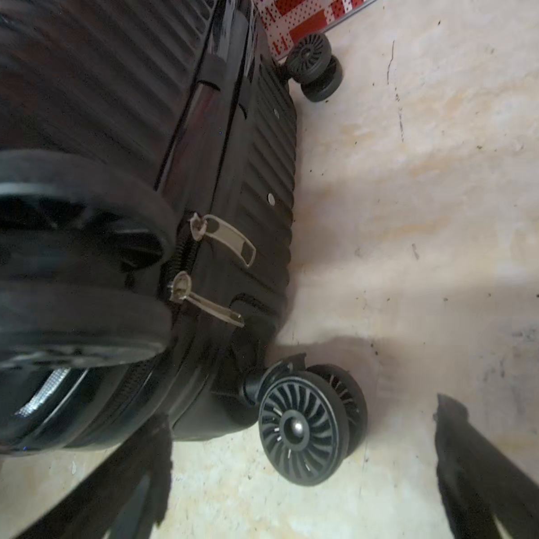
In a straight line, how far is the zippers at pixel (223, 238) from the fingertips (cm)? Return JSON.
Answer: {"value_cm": 11.7}
